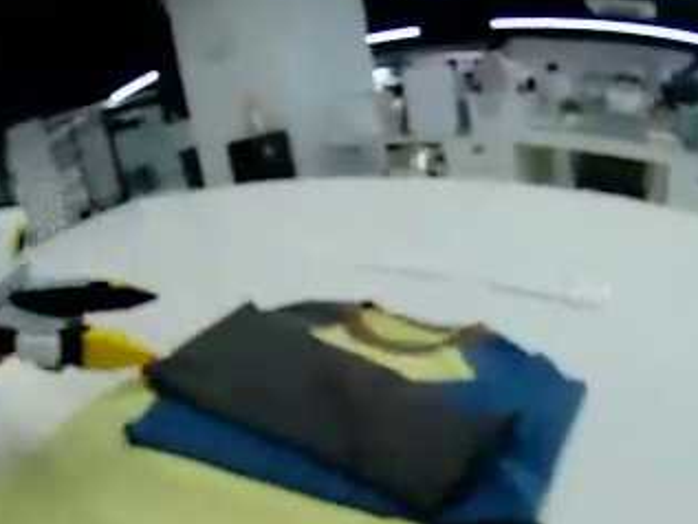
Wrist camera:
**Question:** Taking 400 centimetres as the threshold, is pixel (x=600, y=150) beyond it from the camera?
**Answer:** Nope

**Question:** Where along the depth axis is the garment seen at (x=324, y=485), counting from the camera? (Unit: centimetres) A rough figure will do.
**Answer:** About 24 centimetres.

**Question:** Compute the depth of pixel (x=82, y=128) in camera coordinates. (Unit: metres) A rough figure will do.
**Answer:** 5.25 metres, roughly.

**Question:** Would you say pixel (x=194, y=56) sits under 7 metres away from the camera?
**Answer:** Yep

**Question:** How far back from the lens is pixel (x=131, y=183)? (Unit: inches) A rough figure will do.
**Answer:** That's 226 inches.

